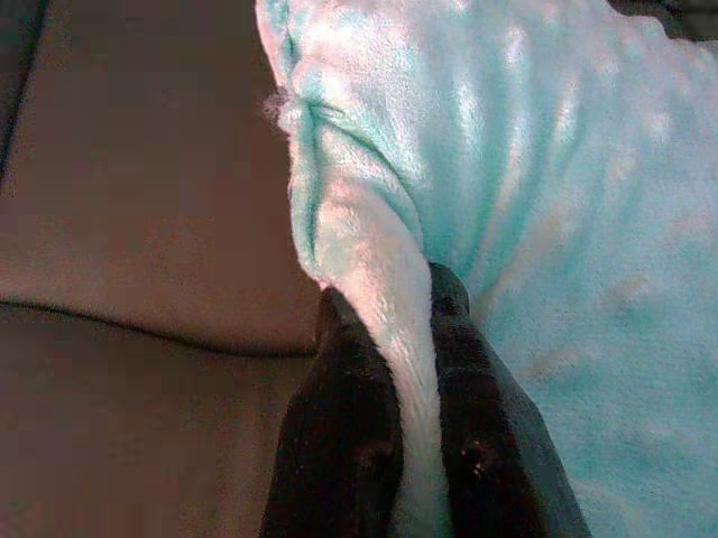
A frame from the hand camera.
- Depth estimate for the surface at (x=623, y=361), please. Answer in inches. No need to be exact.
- 4 inches.
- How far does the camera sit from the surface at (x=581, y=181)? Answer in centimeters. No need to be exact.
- Somewhere near 11 centimeters.
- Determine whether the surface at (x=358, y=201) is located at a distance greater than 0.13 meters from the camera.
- nope
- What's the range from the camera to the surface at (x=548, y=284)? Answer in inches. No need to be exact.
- 4 inches or so.
